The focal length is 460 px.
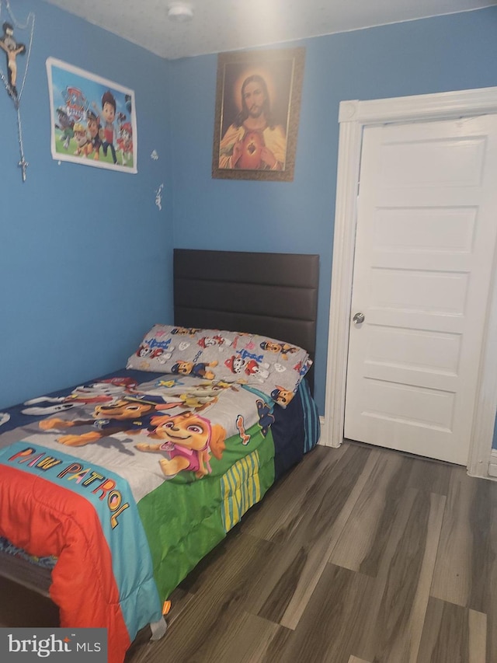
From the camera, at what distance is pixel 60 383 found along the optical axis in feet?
8.28

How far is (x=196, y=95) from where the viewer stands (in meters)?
3.01

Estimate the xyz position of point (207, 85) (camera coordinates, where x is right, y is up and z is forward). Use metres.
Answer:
(-0.26, 1.59, 2.95)

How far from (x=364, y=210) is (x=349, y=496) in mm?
1634

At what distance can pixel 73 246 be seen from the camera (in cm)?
250

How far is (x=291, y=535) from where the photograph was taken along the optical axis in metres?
2.13

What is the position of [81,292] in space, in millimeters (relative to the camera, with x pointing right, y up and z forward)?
(-947, 220, 2578)

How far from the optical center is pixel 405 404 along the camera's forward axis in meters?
2.82

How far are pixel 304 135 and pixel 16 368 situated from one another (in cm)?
207

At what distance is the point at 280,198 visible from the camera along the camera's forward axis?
9.39ft

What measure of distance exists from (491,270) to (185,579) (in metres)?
2.14

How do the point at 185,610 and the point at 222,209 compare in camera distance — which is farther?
the point at 222,209

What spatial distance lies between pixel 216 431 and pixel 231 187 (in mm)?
1736

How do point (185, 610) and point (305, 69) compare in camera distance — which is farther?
point (305, 69)

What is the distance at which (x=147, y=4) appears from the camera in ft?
7.34

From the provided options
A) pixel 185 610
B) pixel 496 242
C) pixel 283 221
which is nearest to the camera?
pixel 185 610

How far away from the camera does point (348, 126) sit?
2588mm

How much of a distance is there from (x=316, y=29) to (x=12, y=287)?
2120 millimetres

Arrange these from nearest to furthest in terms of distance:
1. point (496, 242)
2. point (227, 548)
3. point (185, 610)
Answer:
1. point (185, 610)
2. point (227, 548)
3. point (496, 242)

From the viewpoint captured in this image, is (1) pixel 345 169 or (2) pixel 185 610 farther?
(1) pixel 345 169

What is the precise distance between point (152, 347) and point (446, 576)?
1.94m

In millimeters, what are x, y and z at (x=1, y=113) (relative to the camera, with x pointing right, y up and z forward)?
(-1129, 992, 2078)

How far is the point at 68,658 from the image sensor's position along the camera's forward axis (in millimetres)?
1377
